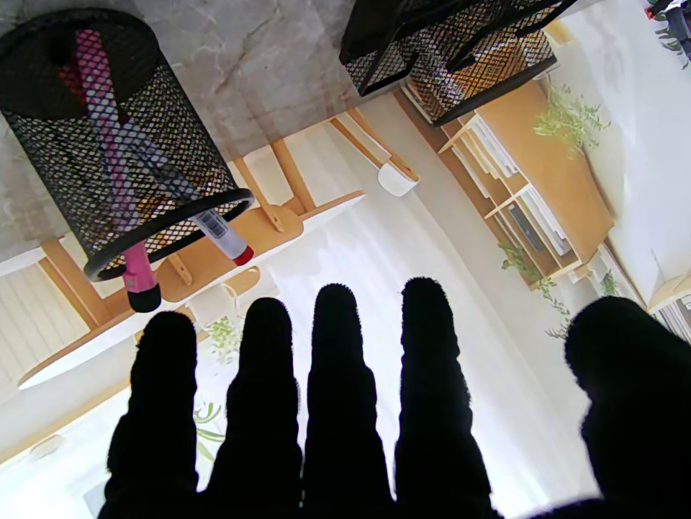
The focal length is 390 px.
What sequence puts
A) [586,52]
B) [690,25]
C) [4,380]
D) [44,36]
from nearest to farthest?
[44,36] → [4,380] → [586,52] → [690,25]

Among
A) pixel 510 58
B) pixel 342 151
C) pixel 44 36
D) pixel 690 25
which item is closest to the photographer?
pixel 44 36

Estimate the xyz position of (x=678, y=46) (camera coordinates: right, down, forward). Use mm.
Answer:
(684, -437, 790)

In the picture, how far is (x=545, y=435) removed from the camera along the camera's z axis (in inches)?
18.67

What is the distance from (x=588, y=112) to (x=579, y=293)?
34.1cm

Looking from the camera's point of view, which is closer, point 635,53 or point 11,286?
point 11,286

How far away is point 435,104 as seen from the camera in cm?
33.7

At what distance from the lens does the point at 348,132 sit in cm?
52.9

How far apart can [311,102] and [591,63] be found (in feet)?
1.87

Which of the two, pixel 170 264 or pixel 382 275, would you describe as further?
pixel 382 275

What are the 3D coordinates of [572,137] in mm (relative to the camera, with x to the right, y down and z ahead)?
(376, -202, 645)

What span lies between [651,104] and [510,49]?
600 mm

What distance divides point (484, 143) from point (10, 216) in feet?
1.83

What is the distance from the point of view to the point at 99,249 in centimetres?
16.8

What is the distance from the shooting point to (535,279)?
530 millimetres

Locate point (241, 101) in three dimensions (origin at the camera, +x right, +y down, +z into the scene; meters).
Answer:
(-0.088, -0.133, 0.333)

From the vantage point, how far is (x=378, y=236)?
1.612 ft

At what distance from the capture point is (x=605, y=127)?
68.1cm

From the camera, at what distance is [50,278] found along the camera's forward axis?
0.41m

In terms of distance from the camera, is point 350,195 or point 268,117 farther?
point 350,195

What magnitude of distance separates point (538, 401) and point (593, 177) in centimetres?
39.6

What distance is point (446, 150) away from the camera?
554mm

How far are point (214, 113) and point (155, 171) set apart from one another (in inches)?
6.58
